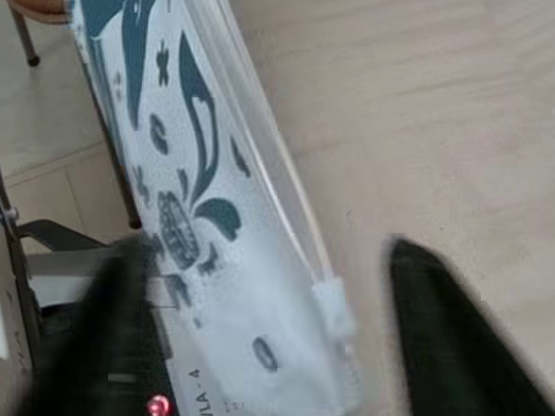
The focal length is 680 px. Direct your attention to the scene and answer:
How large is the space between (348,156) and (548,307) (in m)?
0.104

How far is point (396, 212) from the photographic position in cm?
29.6

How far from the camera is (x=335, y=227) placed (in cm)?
29.3

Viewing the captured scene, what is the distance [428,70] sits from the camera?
33.3cm

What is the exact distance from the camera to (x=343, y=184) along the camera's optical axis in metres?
0.303

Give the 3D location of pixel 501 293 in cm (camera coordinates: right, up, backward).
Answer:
(9.0, -3.5, -28.4)

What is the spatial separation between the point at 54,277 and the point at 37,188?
19.50 inches

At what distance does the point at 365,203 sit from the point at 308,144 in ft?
0.128

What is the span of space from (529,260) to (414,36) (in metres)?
0.122

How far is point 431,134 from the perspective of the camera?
316mm

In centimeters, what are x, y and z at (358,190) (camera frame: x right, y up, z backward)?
(3.4, 0.7, -30.1)

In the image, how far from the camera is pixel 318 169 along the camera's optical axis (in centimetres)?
30.7

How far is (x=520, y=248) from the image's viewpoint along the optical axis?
0.293 metres

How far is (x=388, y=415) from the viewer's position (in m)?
0.260

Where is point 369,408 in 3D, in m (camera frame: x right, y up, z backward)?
(0.035, -0.078, -0.261)

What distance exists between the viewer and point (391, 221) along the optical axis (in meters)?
0.294
